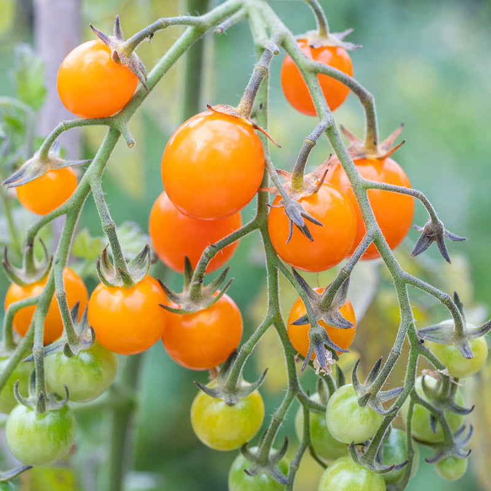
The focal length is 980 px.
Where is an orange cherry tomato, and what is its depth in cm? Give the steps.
Pixel: (213, 166)
Endpoints: (187, 215), (236, 118)
Span in the image = √((236 - 187)² + (215 - 118)²) = 109 px
True span ≈ 2.8 cm
Depth = focal length · true span / span in the image = 980 · 2.8 / 109 = 25.2 cm
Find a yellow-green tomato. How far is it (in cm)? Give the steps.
Pixel: (226, 420)
Endpoints: (191, 423), (264, 416)
Span in the image = √((264 - 191)² + (423 - 416)²) = 73 px
True span ≈ 2.1 cm
Depth = focal length · true span / span in the image = 980 · 2.1 / 73 = 28.2 cm
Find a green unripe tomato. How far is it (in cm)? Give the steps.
Pixel: (81, 372)
Endpoints: (46, 379), (117, 366)
Span in the image = √((117 - 46)² + (379 - 366)²) = 72 px
True span ≈ 2.0 cm
Depth = focal length · true span / span in the image = 980 · 2.0 / 72 = 27.2 cm
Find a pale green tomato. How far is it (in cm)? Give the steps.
Pixel: (320, 434)
Endpoints: (300, 406), (337, 458)
Span in the image = √((337 - 300)² + (458 - 406)²) = 64 px
True span ≈ 1.8 cm
Depth = focal length · true span / span in the image = 980 · 1.8 / 64 = 27.6 cm
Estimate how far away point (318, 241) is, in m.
0.25
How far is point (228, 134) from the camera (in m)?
0.25
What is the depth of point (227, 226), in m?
0.28
